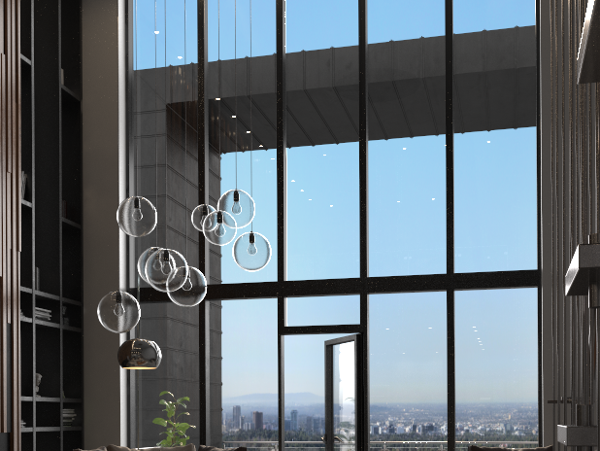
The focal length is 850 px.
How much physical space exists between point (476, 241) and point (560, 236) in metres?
0.82

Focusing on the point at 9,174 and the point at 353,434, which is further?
the point at 353,434

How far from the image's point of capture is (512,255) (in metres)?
8.39

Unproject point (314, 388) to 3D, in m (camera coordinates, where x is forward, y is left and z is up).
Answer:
(26.19, -0.44, -5.01)

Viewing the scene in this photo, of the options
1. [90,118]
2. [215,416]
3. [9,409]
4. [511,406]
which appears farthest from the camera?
[90,118]

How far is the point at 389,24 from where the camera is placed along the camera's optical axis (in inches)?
362

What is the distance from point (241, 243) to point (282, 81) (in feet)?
14.2

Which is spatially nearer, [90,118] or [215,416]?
[215,416]

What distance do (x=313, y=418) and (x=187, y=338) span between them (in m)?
17.7

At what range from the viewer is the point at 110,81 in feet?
31.3

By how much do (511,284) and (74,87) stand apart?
503 cm

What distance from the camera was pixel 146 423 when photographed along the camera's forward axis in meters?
8.93

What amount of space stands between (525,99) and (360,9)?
189 cm

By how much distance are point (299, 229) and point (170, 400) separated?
226 cm

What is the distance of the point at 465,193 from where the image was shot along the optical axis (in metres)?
8.63

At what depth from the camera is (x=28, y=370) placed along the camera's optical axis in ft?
26.2

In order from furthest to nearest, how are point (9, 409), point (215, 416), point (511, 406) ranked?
point (215, 416) > point (511, 406) > point (9, 409)

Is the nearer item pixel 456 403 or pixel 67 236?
pixel 456 403

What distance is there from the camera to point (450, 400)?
812 cm

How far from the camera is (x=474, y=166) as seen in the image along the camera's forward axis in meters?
8.67

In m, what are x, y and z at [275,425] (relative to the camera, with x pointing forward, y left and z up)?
(8.59, 0.26, -2.03)

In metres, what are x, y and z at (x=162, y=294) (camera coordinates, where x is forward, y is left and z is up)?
(9.07, 1.46, -0.73)

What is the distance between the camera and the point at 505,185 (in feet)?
28.1
